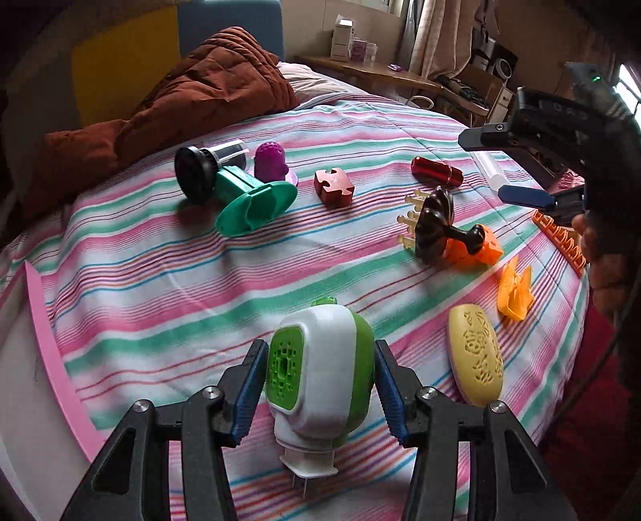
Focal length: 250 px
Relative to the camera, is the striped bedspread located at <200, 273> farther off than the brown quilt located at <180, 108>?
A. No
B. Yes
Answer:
A
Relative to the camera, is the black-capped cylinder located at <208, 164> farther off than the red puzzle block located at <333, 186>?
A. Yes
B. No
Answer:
B
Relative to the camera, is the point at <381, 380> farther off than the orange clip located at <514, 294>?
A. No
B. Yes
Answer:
A
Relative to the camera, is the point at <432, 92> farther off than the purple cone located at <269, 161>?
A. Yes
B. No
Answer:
A
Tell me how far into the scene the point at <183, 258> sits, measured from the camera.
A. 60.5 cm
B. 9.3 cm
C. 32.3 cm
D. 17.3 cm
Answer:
D
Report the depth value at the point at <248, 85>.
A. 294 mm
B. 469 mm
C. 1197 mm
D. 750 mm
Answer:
A
